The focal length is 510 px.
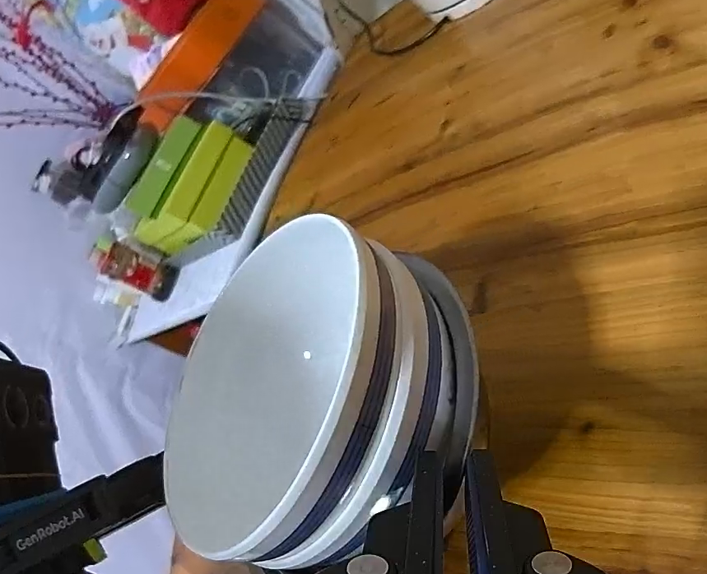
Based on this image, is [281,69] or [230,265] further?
[281,69]

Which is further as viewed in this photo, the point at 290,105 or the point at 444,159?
the point at 290,105

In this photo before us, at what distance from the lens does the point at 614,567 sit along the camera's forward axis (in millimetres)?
139

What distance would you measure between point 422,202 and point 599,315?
0.171m

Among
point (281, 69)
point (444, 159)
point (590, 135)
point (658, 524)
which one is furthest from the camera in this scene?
point (281, 69)

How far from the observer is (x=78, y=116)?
0.927 m

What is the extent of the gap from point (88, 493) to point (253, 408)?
7.4cm

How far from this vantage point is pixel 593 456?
16.8 centimetres

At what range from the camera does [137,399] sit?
1.169 meters

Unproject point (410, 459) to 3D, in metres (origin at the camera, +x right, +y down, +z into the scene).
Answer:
(0.013, 0.042, 0.119)

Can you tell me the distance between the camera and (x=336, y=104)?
59.6cm

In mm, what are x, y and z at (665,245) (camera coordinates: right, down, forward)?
(128, -20, 181)

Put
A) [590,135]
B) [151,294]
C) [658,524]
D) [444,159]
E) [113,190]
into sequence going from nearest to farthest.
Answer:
1. [658,524]
2. [590,135]
3. [444,159]
4. [113,190]
5. [151,294]

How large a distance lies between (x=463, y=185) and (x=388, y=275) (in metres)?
0.193

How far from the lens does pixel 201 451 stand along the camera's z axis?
17.4 cm

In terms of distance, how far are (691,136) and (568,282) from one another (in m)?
0.095

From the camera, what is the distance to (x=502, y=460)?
0.658 ft

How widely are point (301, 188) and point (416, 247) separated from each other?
0.831 ft

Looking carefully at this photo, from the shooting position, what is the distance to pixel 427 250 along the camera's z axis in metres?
0.310

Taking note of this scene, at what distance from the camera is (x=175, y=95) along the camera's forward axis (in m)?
0.694

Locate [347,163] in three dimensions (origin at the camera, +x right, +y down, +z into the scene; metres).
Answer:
(-0.008, -0.117, 0.471)

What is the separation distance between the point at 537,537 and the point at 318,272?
11.4cm

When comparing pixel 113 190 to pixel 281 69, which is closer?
pixel 113 190
